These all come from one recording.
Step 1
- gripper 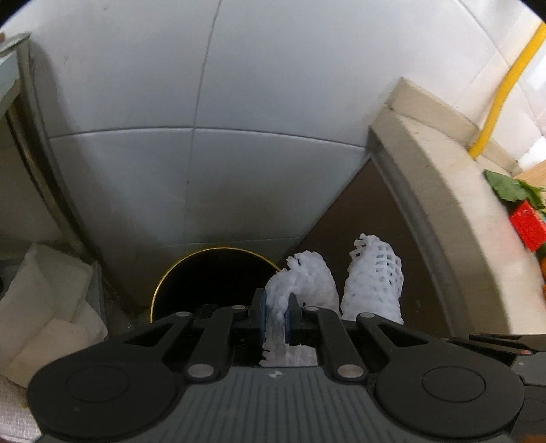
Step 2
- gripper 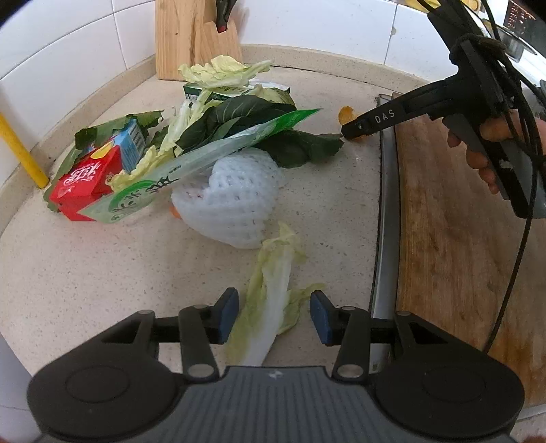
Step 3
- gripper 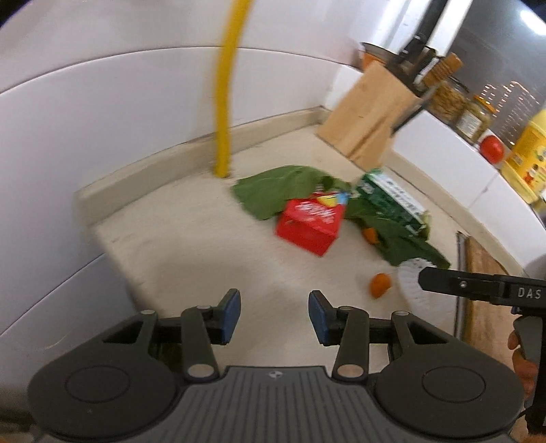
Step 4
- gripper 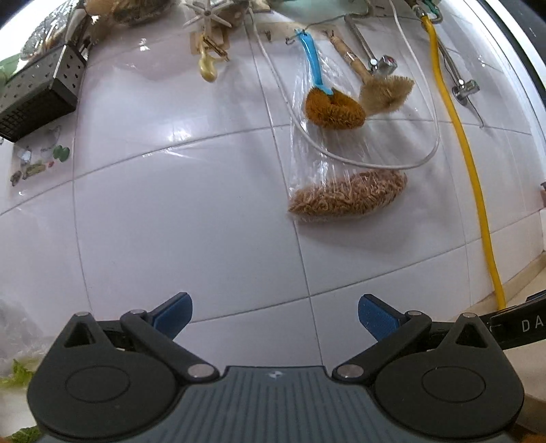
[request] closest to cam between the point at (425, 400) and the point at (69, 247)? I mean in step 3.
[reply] The point at (425, 400), by the look of it.
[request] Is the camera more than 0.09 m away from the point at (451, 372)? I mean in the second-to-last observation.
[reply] Nope
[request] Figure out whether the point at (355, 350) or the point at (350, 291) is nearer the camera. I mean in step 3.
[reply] The nearer one is the point at (355, 350).
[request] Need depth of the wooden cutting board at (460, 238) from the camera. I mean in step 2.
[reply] It's 0.171 m away.
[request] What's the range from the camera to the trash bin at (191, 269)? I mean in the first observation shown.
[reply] It's 0.392 m away.
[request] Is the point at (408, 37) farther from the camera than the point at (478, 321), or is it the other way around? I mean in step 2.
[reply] The point at (408, 37) is farther.
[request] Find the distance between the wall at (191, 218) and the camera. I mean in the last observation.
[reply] I'd say 0.330 m.
